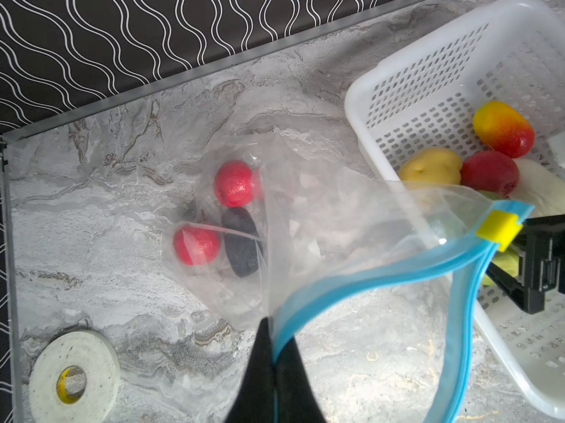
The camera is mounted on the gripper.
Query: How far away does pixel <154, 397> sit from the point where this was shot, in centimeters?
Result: roughly 32.3 centimeters
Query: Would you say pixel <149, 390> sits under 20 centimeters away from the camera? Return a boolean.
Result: false
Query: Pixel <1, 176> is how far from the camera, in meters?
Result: roughly 0.393 meters
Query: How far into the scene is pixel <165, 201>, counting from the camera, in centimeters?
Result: roughly 36.1 centimeters
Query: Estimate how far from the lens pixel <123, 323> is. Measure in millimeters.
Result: roughly 338 millimeters
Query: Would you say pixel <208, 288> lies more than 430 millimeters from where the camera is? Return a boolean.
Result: false
